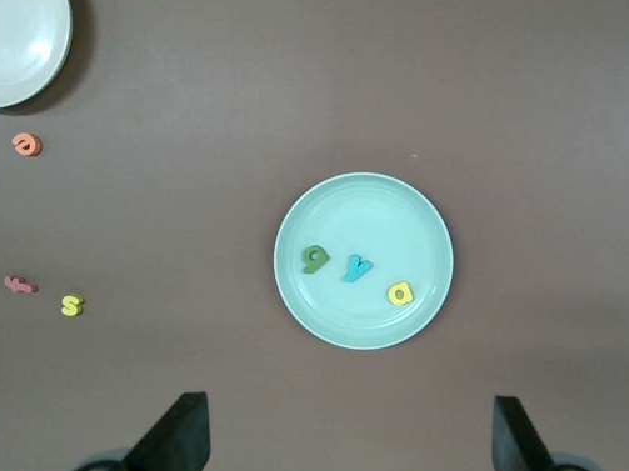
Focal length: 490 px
Measured along the approach axis, the fingertips are short of the blue plate at [365, 216] by 38.9 centimeters.
To aim directly at the blue plate at [365, 216], the end effector must shift, in its own camera frame, up.
